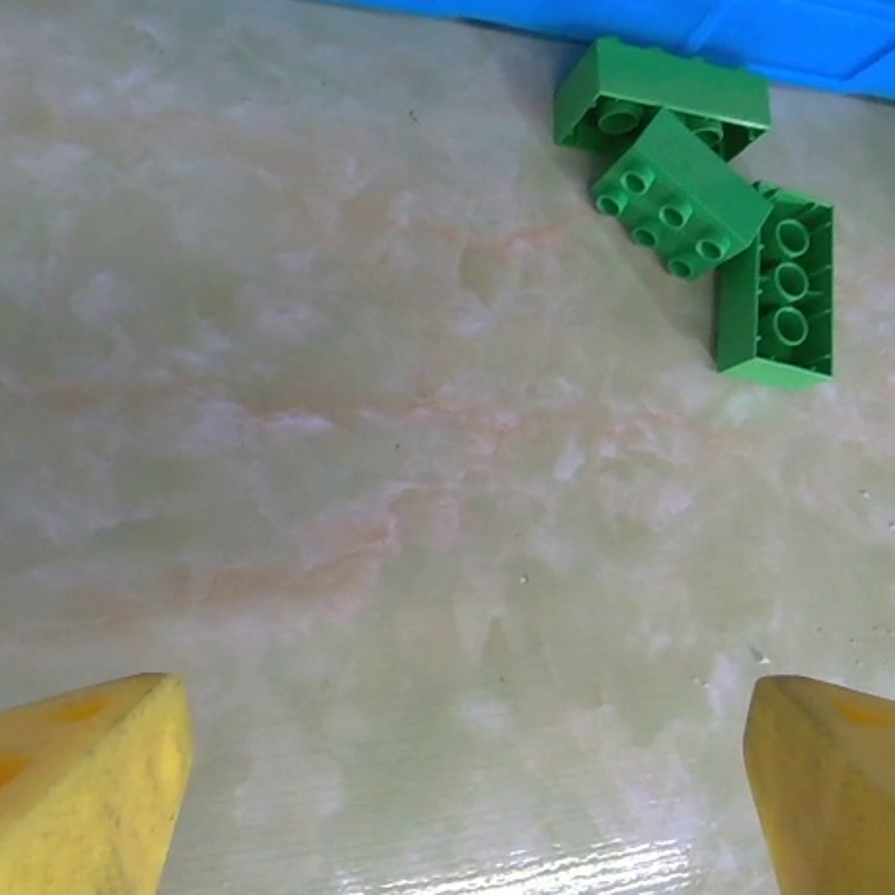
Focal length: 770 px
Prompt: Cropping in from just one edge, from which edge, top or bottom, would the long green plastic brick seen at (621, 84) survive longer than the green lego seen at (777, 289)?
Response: bottom

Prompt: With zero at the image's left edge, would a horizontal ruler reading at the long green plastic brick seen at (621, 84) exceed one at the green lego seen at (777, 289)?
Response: no

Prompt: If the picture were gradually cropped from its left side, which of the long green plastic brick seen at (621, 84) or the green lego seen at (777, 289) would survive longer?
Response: the green lego

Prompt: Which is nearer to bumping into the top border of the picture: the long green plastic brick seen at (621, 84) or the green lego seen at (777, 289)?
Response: the long green plastic brick

